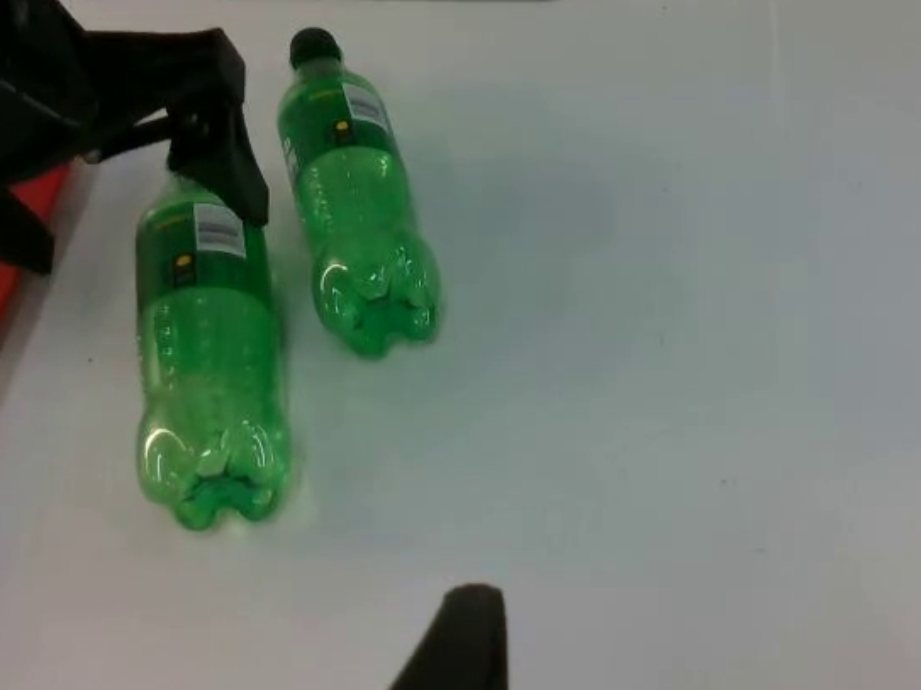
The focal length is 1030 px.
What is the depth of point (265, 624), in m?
0.43
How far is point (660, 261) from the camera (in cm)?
55.2
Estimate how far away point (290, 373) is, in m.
0.51
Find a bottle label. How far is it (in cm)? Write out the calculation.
Pixel: (190, 243)
Edges: (137, 258), (265, 253)
Apparent size = sqrt((265 - 137)**2 + (258 - 253)**2) = 128 px
True size ~ 5.9 cm
Distance = focal length * true size / apparent size = 1030 * 5.9 / 128 = 47.5 cm
